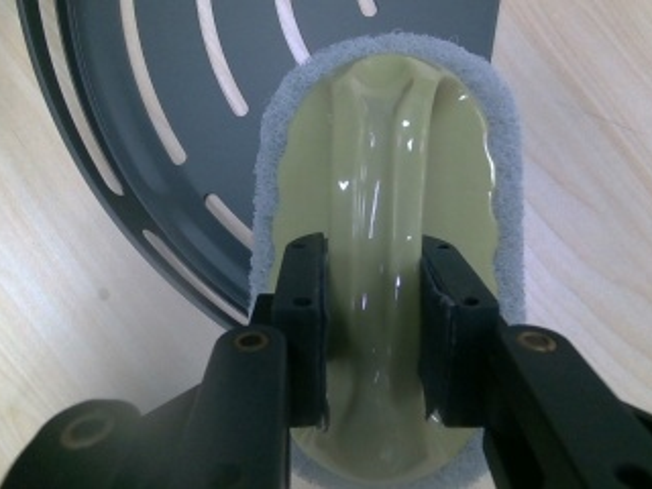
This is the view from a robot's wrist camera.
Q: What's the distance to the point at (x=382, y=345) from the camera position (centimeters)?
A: Its depth is about 9 centimeters.
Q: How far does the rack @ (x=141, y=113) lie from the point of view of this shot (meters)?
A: Maybe 0.23 meters.
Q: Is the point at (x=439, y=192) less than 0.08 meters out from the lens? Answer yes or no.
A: No
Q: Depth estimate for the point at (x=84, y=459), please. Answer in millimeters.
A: The camera is 52 millimeters from the point at (x=84, y=459).
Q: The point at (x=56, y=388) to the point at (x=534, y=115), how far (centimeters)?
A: 29 centimeters or so.
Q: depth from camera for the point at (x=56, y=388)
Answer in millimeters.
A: Roughly 238 millimeters from the viewpoint.
